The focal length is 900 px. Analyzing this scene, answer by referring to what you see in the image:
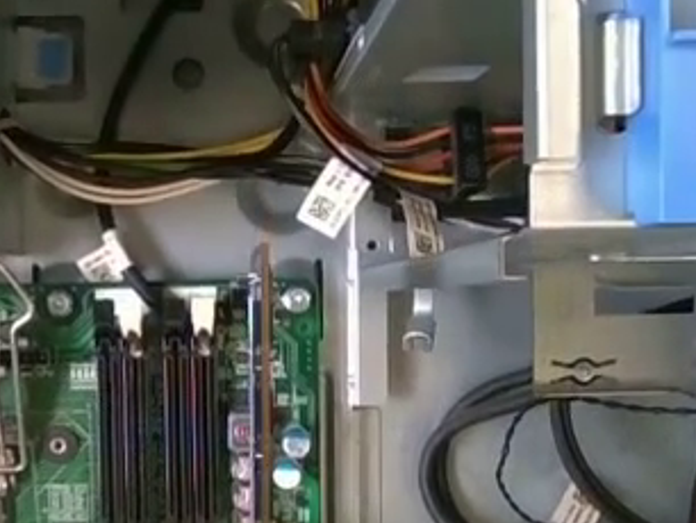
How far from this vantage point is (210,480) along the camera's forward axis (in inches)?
10.36

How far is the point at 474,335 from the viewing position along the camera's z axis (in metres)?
0.298

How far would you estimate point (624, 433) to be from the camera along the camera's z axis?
0.983ft

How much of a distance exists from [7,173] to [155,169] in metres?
0.044

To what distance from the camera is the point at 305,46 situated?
0.221 metres

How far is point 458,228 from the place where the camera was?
278 millimetres

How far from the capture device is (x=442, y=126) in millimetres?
273

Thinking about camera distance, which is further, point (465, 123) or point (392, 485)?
point (392, 485)

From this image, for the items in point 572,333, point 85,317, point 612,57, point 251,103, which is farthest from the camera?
point 251,103

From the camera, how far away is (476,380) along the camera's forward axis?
297mm

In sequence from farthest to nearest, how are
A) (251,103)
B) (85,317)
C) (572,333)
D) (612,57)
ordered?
1. (251,103)
2. (85,317)
3. (572,333)
4. (612,57)

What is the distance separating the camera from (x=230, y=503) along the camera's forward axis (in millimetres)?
263

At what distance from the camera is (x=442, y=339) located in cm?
29.7

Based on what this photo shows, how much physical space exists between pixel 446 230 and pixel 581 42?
142mm

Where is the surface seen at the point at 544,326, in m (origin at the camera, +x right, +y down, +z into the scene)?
(0.050, 0.017, 0.242)

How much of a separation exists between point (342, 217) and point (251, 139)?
4.2 cm

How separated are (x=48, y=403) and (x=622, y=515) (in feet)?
0.559

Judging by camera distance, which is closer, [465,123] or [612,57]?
[612,57]

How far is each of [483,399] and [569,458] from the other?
0.033 meters

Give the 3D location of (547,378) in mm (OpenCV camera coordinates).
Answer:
(51, 31, 241)

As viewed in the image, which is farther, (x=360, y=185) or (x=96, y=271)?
(x=96, y=271)

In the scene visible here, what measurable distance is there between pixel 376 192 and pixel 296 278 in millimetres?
38

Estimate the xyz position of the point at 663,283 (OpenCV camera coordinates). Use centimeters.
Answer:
(8.0, 0.6, 24.7)
